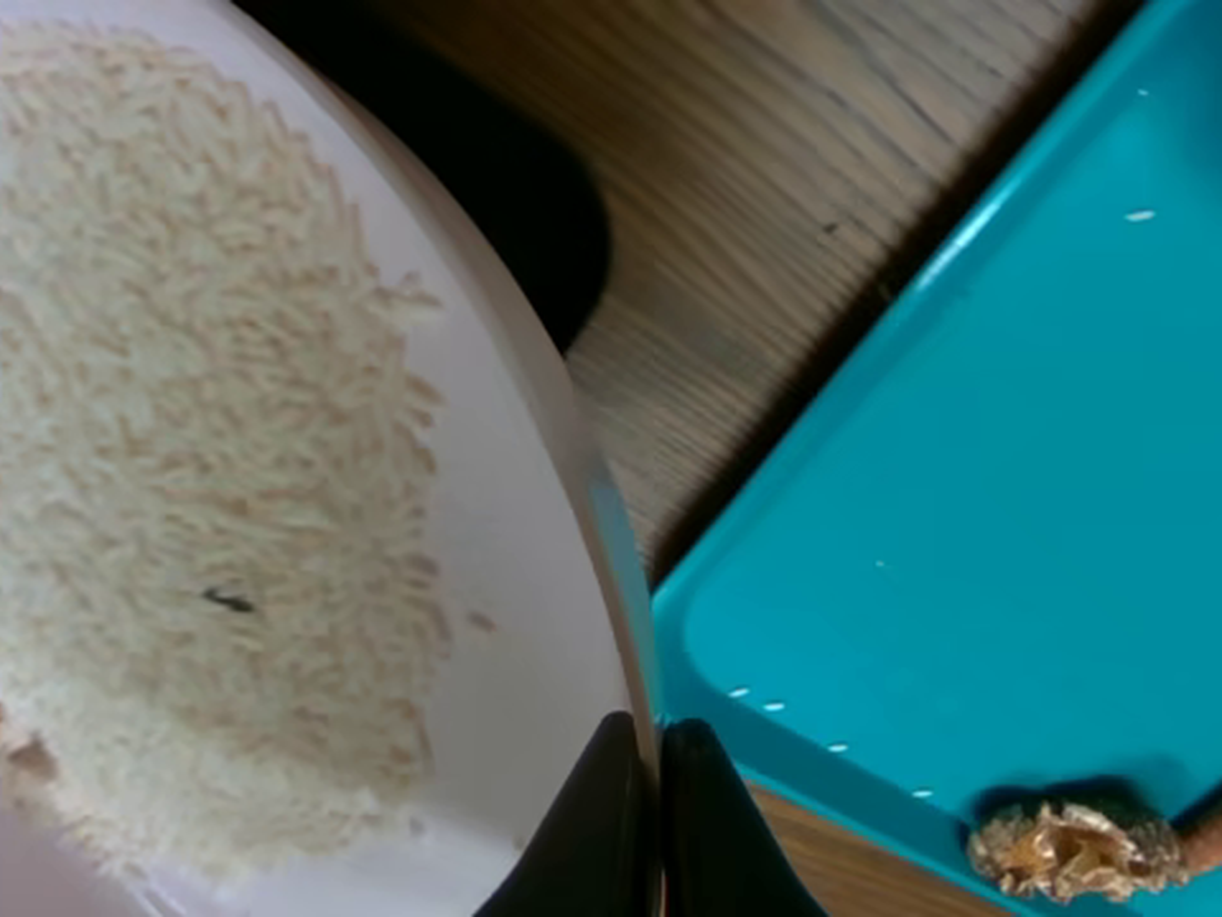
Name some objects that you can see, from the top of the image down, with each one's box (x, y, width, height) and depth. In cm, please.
1. black plastic object: [234, 0, 377, 352]; 19.8 cm
2. crumpled gold foil: [967, 800, 222, 104]; 27.6 cm

